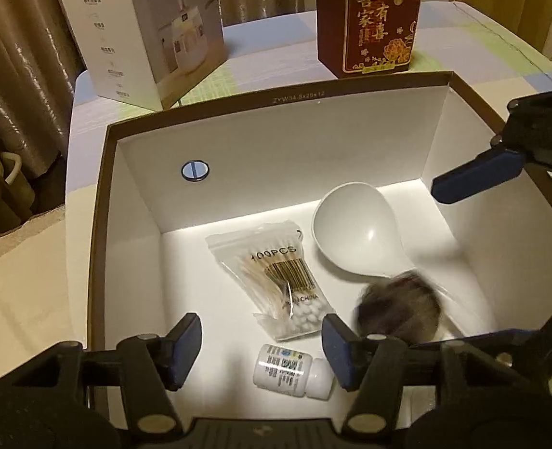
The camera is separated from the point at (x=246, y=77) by 0.44 m.
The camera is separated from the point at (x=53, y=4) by 0.92 m.
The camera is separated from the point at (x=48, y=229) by 0.66 m.
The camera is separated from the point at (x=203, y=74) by 0.43 m.
